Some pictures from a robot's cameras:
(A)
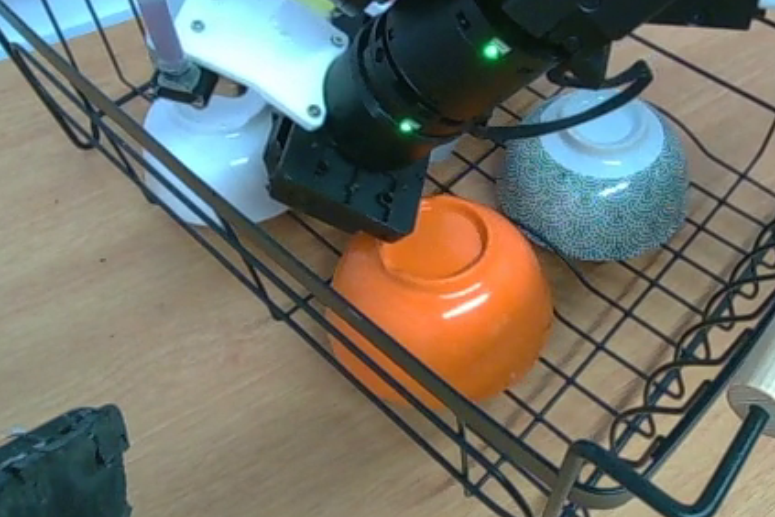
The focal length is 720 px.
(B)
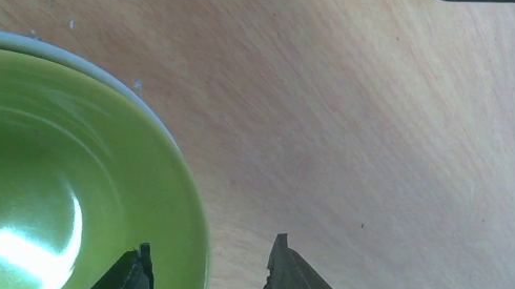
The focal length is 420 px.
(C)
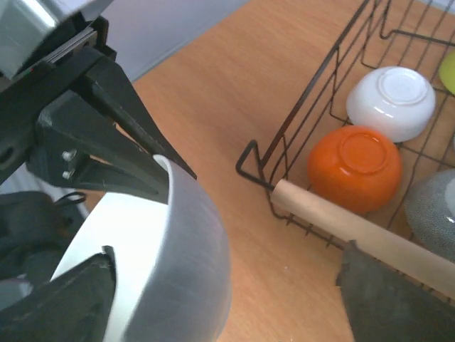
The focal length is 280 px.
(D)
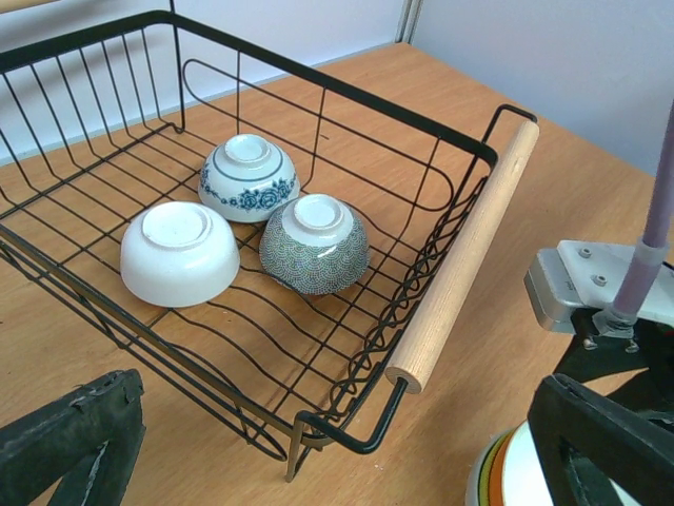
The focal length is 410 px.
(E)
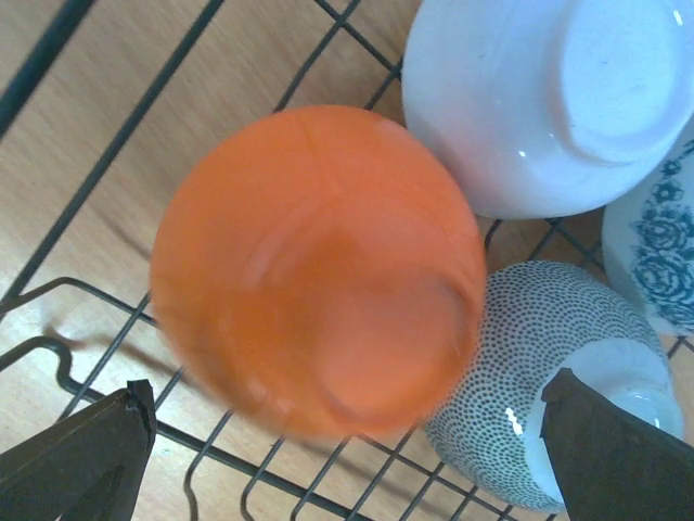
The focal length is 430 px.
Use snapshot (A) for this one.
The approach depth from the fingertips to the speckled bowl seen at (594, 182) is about 28.3 centimetres.
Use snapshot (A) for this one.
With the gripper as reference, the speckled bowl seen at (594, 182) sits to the right.
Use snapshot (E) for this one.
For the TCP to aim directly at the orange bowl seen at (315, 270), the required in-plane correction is 0.8 centimetres left and 2.2 centimetres up.
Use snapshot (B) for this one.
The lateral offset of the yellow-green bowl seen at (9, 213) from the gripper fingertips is 6.9 centimetres left.
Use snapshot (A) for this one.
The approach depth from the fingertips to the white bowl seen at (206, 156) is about 27.8 centimetres.
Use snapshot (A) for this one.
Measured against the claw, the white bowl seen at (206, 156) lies left.
